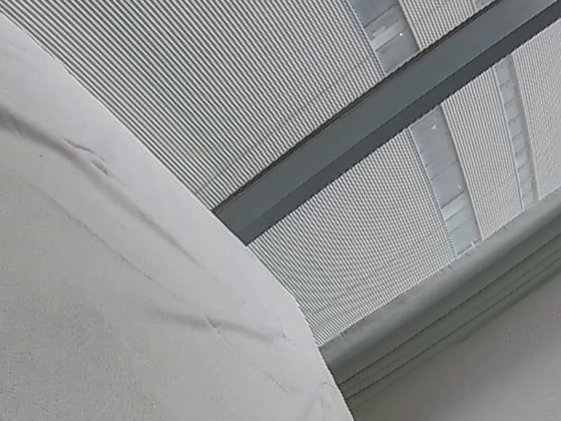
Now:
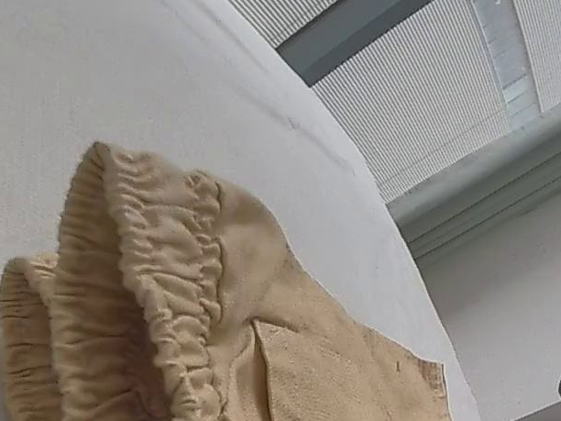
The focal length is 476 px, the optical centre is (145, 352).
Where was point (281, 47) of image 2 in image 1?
[232, 199]
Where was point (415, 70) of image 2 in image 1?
[347, 222]
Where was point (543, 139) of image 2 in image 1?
[471, 275]
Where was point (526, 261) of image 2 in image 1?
[463, 388]
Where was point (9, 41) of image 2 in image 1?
out of view
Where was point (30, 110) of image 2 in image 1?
out of view
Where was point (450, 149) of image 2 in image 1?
[384, 290]
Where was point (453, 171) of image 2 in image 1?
[387, 310]
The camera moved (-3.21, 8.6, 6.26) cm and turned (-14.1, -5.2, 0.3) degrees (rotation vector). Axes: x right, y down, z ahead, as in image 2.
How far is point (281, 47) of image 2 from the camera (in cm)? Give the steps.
Same point in image 1: (232, 199)
Lens distortion: too large to triangulate
Estimated depth ~ 122.5 cm
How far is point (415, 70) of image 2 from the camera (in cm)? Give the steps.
Same point in image 1: (347, 222)
Lens distortion: too large to triangulate
Estimated depth ~ 119.7 cm
